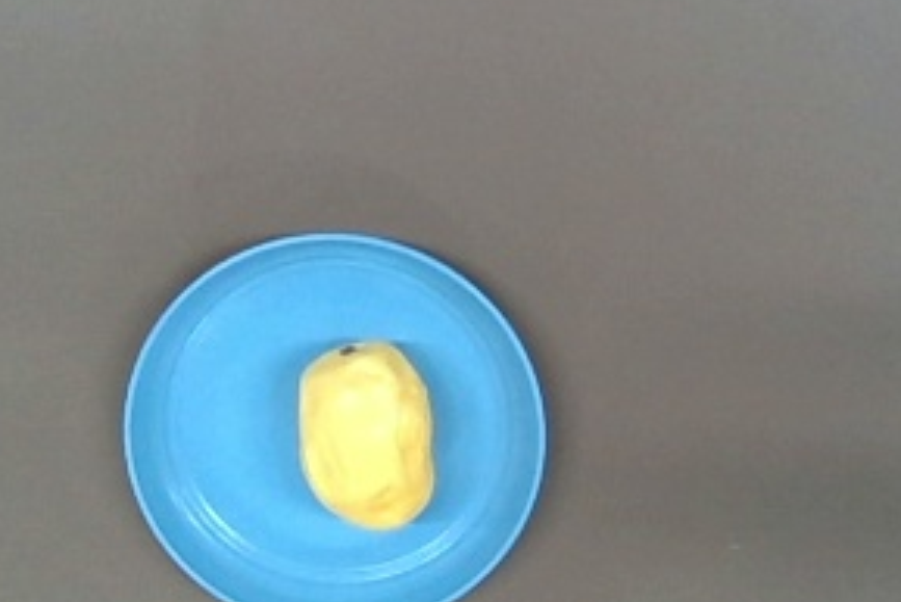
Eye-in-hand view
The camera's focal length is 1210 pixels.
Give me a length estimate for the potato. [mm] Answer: approximately 84 millimetres
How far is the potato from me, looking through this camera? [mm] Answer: approximately 543 millimetres
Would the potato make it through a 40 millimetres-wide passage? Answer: no
